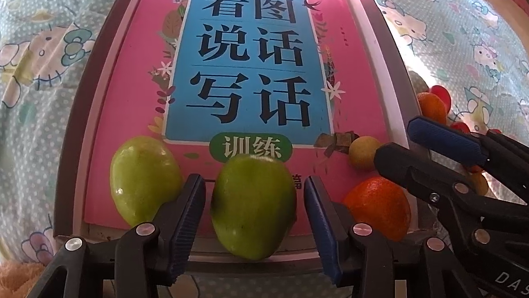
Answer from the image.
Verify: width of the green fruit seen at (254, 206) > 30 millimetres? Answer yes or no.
yes
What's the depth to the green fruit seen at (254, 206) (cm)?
~10.5 centimetres
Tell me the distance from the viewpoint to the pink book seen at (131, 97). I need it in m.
~0.158 metres
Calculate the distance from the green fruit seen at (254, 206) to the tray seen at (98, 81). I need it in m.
~0.131 metres
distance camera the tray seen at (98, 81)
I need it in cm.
~14.7 centimetres
